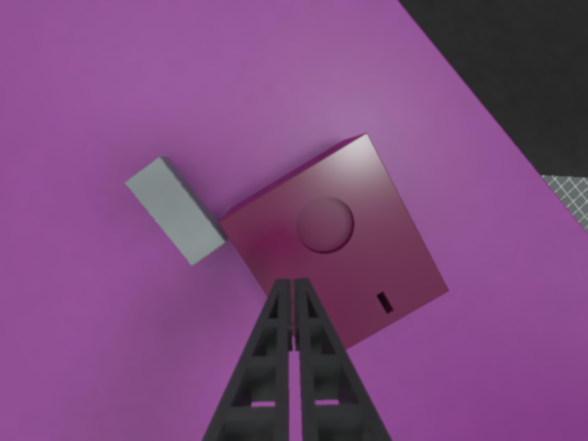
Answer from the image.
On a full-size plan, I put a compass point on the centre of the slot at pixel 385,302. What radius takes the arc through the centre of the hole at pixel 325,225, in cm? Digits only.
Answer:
6.3
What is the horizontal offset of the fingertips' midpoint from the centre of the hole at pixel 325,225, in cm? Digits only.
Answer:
2.7
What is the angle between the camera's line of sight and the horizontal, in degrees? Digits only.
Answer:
79
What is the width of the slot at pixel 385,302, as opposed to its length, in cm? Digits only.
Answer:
0.5
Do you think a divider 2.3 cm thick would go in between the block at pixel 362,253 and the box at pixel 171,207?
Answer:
no
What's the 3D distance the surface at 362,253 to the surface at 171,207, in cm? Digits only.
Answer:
13.3
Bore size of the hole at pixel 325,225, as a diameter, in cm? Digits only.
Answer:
3.5
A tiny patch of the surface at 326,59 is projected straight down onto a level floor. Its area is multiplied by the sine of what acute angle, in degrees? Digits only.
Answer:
90
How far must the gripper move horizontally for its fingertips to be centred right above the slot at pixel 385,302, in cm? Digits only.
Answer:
7.2
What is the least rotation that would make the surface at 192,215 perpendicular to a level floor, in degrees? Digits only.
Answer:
90
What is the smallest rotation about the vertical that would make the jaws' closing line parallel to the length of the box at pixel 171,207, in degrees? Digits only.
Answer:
56
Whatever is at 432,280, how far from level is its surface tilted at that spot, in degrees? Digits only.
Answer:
0
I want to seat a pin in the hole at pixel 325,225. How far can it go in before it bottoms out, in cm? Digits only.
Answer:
0.7
